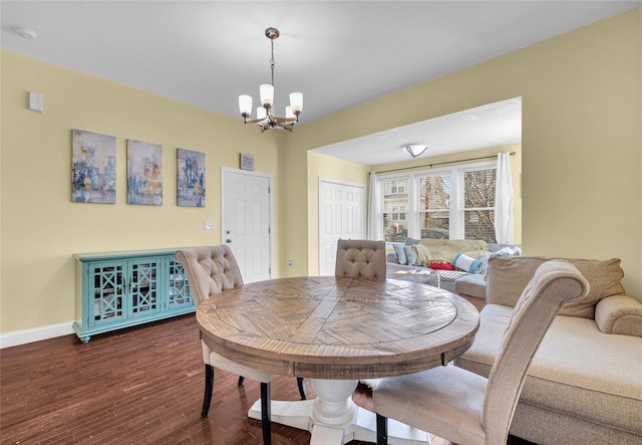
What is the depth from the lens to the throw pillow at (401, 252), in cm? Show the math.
Opposite edges: (398, 243), (401, 264)
Actual span parallel to the image plane ≈ 38.2 cm
Span in the image = sqrt((401 - 398)^2 + (264 - 243)^2) = 21 px
Focal length ≈ 290 px
Distance = focal length * actual span / span in the image = 290 * 38.2 / 21 = 527.5 cm
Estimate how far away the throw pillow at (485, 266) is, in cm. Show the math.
Opposite edges: (492, 252), (483, 277)
Actual span parallel to the image plane ≈ 39.4 cm
Span in the image = sqrt((492 - 483)^2 + (277 - 252)^2) = 27 px
Distance = focal length * actual span / span in the image = 290 * 39.4 / 27 = 423.2 cm
